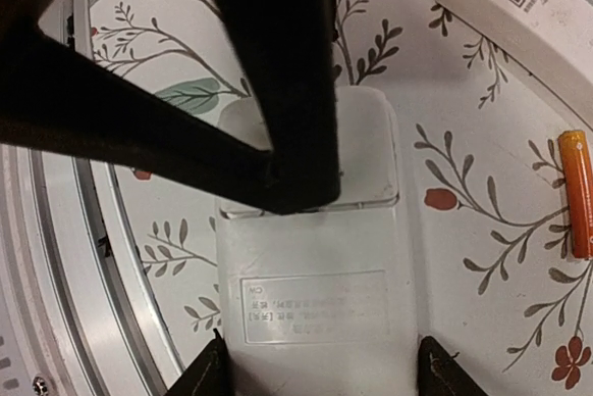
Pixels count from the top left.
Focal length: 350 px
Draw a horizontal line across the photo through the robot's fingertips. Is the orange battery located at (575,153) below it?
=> no
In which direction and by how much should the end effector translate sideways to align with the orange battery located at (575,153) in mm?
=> right 86
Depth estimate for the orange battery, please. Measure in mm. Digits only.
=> 96
